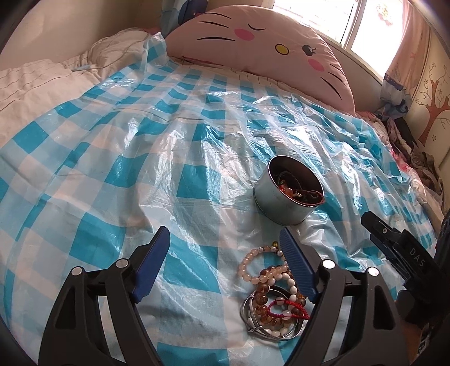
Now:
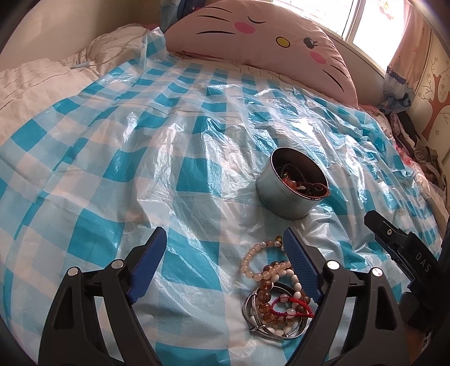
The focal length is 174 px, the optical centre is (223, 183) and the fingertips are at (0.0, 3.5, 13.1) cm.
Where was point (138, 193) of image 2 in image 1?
[139, 199]
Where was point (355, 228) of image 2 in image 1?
[350, 234]
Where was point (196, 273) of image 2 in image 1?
[196, 276]
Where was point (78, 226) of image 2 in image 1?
[80, 229]
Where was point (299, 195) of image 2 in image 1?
[295, 202]
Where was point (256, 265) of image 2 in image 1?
[253, 269]
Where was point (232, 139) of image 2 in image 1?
[231, 147]
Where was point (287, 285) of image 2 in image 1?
[283, 288]
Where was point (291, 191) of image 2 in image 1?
[287, 199]
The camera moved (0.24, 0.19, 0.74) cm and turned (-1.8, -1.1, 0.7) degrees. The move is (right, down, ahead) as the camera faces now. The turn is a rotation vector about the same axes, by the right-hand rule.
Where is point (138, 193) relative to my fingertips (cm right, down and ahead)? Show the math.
Match in image 1: (139, 199)
Lens distortion: small
Corrected for the turn = (139, 199) rotated by (1.8, 1.1, -0.7) degrees = (143, 194)
Parallax in x = 143 - 138 = 5 px, too small to triangulate
Estimated depth ≈ 16.9 cm
Right of the camera ≈ -9.1 cm
Down from the camera ≈ 1.1 cm
Offset = (right, down, depth) - fingertips = (-9.1, 1.1, 16.9) - (0.0, 3.5, 13.1) = (-9.1, -2.4, 3.8) cm
Is that point where the fingertips would close? no
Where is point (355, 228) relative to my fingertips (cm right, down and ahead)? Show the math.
Match in image 1: (350, 234)
Lens distortion: too large to triangulate
Estimated depth ≈ 22.6 cm
Right of the camera ≈ 22.5 cm
Down from the camera ≈ 7.8 cm
Offset = (right, down, depth) - fingertips = (22.5, 7.8, 22.6) - (0.0, 3.5, 13.1) = (22.5, 4.3, 9.5) cm
Is that point where the fingertips would close? no
